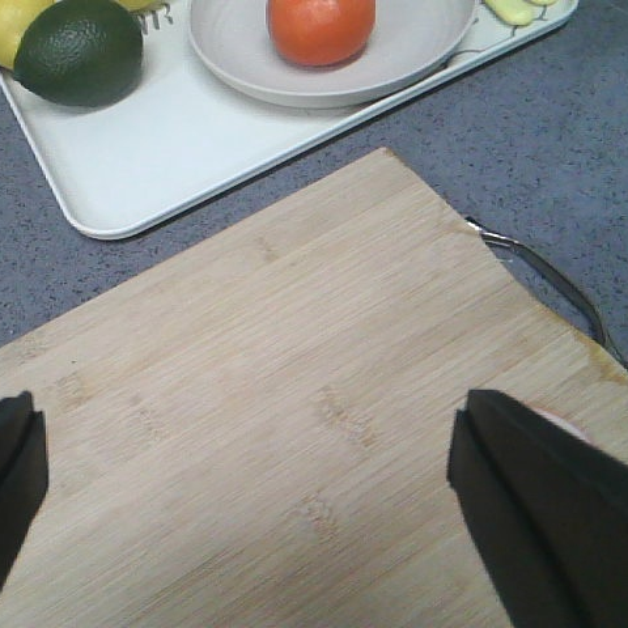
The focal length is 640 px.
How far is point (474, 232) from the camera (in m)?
0.34
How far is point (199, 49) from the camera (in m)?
0.43
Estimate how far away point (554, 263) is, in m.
0.34
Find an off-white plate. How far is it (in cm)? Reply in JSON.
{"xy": [415, 35], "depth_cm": 44.9}
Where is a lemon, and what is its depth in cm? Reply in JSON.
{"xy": [1, 20], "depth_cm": 44.0}
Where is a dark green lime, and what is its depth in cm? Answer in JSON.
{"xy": [80, 51], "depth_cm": 40.9}
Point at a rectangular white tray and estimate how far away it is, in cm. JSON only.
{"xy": [130, 164], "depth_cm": 41.8}
